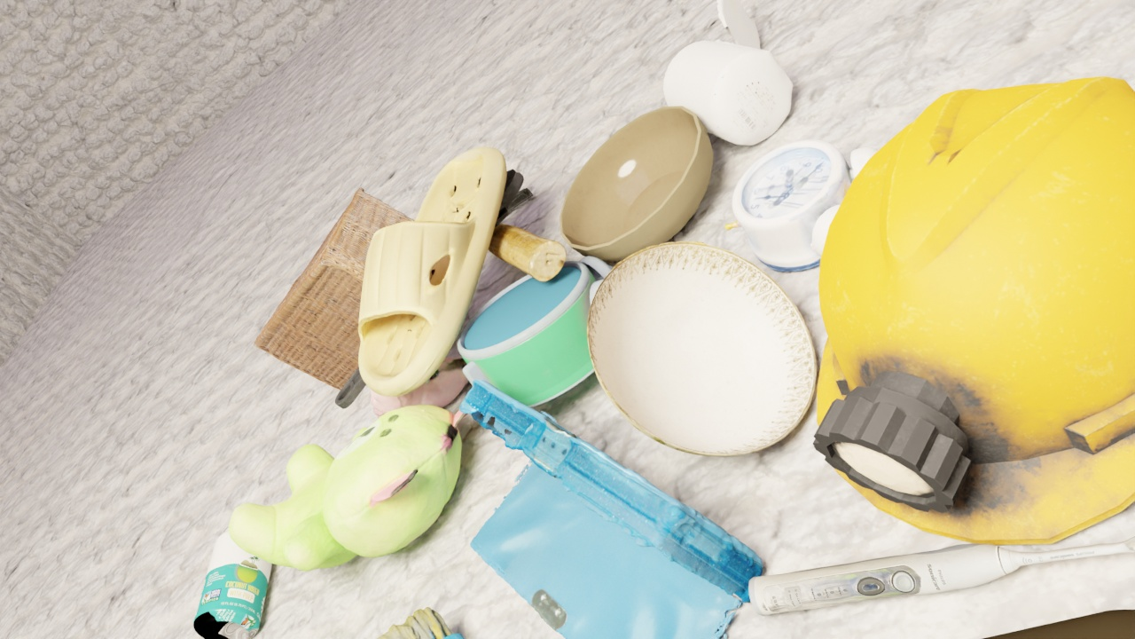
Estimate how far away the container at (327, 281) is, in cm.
84.5
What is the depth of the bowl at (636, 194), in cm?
70.3
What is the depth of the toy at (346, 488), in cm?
66.5
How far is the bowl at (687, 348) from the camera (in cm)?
51.7
